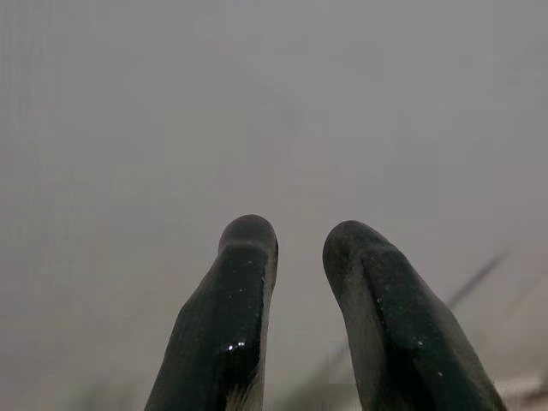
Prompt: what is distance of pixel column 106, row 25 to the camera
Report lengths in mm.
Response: Pixel column 106, row 25 sits about 151 mm away.

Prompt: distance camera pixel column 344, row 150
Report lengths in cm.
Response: 21 cm or so.

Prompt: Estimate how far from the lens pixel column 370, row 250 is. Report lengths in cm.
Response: Roughly 8 cm.

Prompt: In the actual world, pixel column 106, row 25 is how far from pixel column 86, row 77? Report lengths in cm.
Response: Close to 3 cm.

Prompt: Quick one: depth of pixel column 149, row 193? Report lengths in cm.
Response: The depth is 22 cm.

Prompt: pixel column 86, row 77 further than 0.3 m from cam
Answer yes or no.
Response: no

